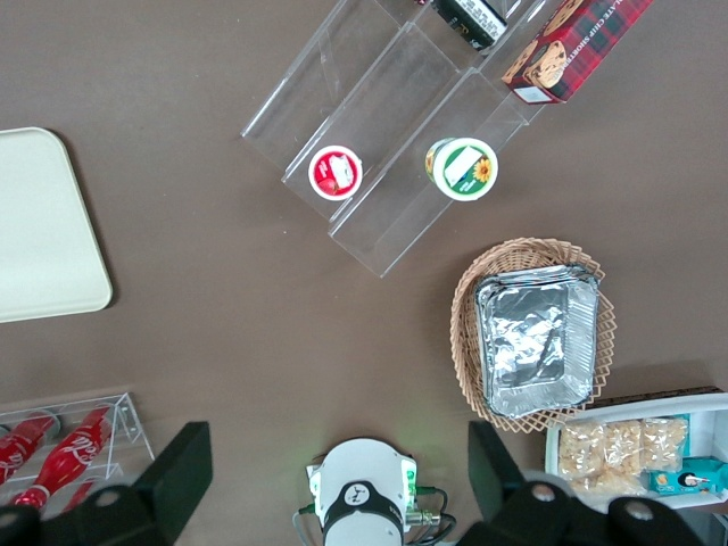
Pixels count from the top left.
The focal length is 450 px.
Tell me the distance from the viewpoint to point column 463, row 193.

41.7 cm

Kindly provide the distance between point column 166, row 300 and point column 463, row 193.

45.4 cm

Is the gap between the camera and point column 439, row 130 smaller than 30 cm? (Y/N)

N

